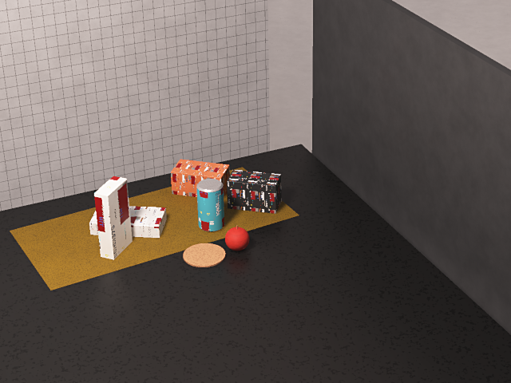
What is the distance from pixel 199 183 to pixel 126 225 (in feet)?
0.681

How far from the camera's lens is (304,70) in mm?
5621

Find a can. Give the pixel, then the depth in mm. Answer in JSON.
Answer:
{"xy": [210, 205], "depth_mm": 2705}

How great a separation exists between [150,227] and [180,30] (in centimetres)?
68.5

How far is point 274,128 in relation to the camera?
5.032m

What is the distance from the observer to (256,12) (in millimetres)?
3197

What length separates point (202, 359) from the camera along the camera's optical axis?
2300 millimetres

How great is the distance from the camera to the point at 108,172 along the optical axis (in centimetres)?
323.0

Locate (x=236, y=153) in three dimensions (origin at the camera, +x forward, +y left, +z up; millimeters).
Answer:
(3389, 58, 118)

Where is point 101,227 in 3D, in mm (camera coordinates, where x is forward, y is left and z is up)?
(2609, 367, -87)

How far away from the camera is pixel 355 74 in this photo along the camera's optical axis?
284.7 cm

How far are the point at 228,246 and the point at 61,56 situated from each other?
77.4 centimetres

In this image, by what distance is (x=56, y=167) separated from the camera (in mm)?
3150

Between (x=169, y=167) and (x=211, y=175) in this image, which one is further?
(x=169, y=167)

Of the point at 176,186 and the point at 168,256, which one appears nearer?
the point at 168,256

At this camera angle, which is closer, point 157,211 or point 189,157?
point 157,211

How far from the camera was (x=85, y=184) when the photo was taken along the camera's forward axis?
3216 millimetres

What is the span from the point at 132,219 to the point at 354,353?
727mm
